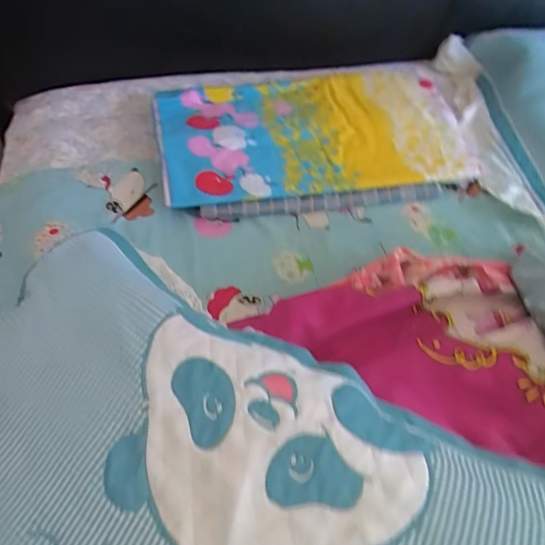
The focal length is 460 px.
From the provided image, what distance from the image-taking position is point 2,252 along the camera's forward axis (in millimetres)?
706

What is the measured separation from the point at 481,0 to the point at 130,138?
2.496 feet

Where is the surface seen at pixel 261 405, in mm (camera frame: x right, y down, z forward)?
(-10, 121, 418)

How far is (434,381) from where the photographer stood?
504mm

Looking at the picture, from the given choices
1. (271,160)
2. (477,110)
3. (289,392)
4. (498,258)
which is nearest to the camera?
(289,392)

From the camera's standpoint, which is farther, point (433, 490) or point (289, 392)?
point (289, 392)

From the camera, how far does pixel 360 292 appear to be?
0.583m

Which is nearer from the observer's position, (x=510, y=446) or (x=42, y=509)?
(x=42, y=509)

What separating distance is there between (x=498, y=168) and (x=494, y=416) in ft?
1.716

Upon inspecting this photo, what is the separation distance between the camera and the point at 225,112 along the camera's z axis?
838 mm

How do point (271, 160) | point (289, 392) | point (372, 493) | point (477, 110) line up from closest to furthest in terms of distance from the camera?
1. point (372, 493)
2. point (289, 392)
3. point (271, 160)
4. point (477, 110)

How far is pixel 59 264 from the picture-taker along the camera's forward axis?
577 mm

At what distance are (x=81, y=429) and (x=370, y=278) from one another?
39.6 centimetres

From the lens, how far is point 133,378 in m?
0.449

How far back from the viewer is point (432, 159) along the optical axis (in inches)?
31.88

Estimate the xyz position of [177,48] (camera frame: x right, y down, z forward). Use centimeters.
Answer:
(-23.7, -55.6, 114.4)

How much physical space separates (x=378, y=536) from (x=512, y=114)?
2.771 ft

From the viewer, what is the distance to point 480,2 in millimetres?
949

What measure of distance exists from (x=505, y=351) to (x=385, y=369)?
0.131 m

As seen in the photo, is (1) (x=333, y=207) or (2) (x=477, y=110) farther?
(2) (x=477, y=110)

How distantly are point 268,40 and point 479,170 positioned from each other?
623 millimetres

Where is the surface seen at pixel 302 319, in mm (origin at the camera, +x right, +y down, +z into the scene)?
(38, 59, 578)

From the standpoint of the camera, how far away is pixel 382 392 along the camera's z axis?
505mm
